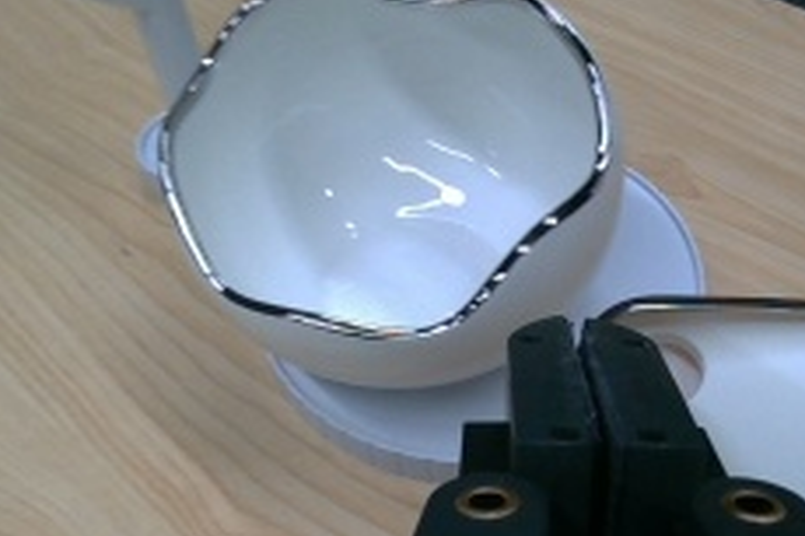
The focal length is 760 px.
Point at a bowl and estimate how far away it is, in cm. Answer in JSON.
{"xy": [393, 162], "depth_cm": 27.7}
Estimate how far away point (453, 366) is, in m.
0.214
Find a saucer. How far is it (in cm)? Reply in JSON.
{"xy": [397, 425], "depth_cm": 24.9}
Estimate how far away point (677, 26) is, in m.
0.417
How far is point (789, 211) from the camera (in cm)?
33.1
